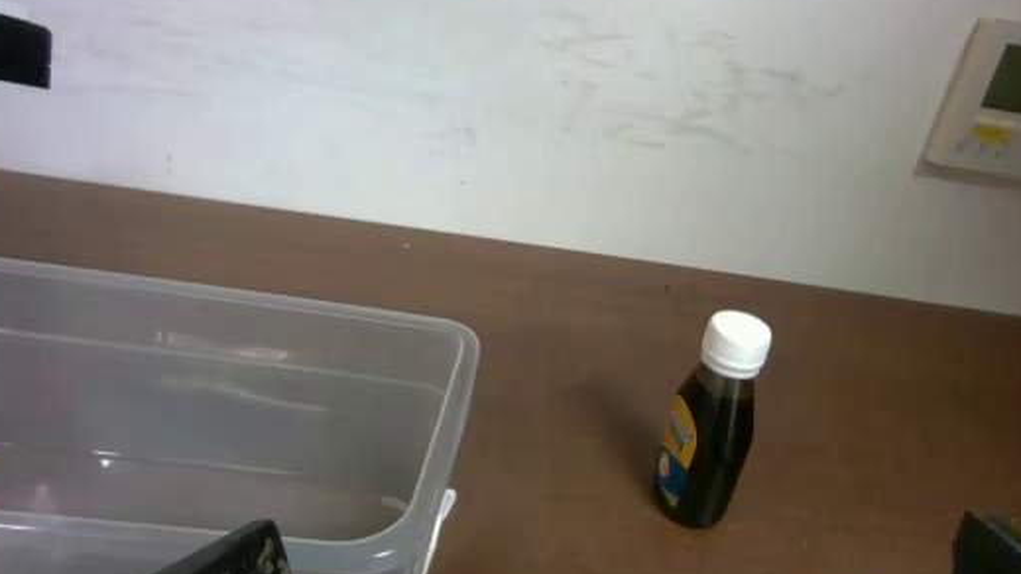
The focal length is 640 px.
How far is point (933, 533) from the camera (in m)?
0.367
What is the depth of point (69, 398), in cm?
29.1
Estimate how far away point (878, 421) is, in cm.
46.5
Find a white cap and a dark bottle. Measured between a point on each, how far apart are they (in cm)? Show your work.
White cap: at (740, 335), depth ≈ 29.4 cm
Dark bottle: at (705, 451), depth ≈ 31.3 cm
Offset in the image plane ≈ 5.9 cm
Depth offset = 31.3 - 29.4 = 1.9 cm
Distance = √(offset in the image plane² + depth offset²) = √(5.9² + 1.9²) = 6.2 cm
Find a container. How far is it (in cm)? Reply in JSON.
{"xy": [193, 409], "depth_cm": 29.6}
